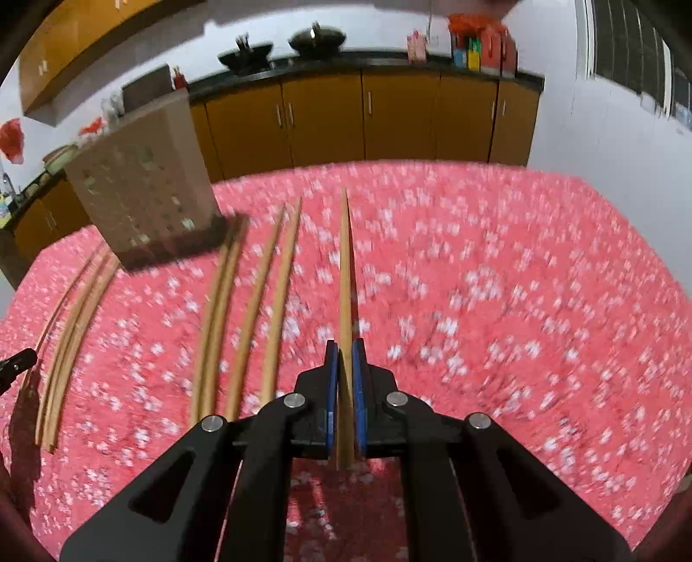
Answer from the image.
Find the distance between the spot at (503, 89) and the camera. Use m. Digits only. 1.036
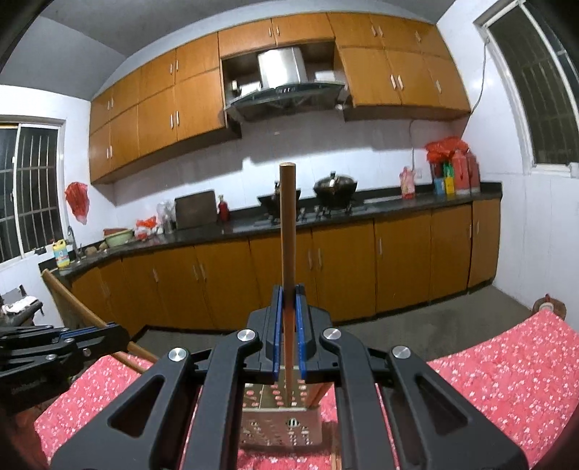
Find the distance between the spot at (194, 258) and the camera. Use m. Digits only. 1.388
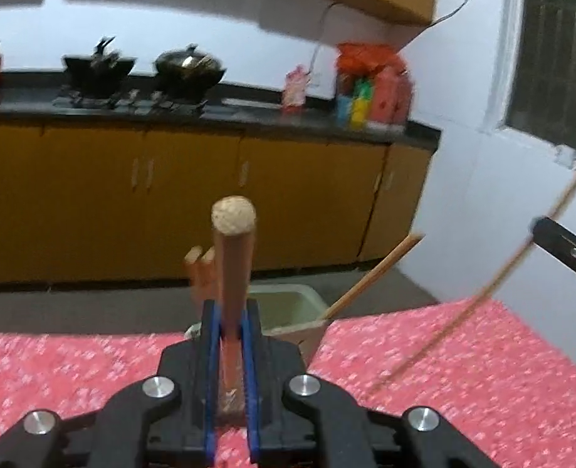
Find the distance between the spot at (362, 168) and the camera. Use m. Digits only. 1.853
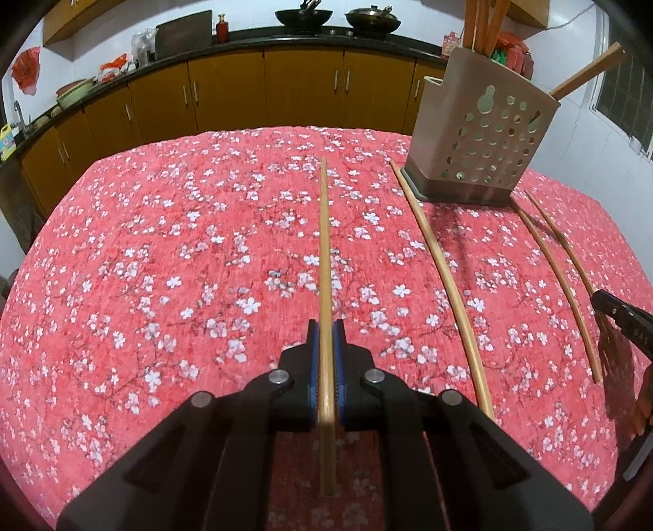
Find the distance between the spot at (156, 186) and the camera. Use m. Digits only. 0.208
